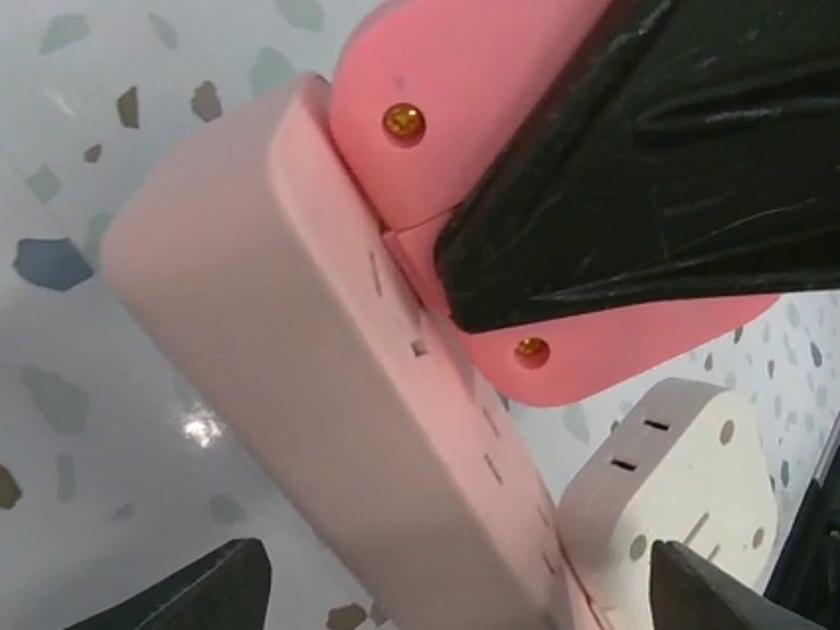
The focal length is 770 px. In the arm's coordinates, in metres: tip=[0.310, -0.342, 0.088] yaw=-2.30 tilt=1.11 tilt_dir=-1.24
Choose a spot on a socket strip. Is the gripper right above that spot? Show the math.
Socket strip: at (246, 255)
Going straight down, the gripper lands at: (456, 556)
Offset right in the image ≈ -0.059 m
Offset up in the image ≈ 0.042 m
Image right, in the arm's axes = (cos(yaw), sin(yaw)) = (cos(-2.30), sin(-2.30)) = (-0.666, -0.746)
Image up, in the arm's axes = (-sin(yaw), cos(yaw)) = (0.746, -0.666)
Move = offset right × image right + offset up × image up = -0.059 × (-0.666, -0.746) + 0.042 × (0.746, -0.666) = (0.071, 0.016) m
New position = tip + move = (0.310, -0.342) + (0.071, 0.016) = (0.381, -0.326) m
Length of the move = √(0.071² + 0.016²) = 0.073 m
Lined up (within 0.02 m)? 0.073 ≥ 0.02, so no
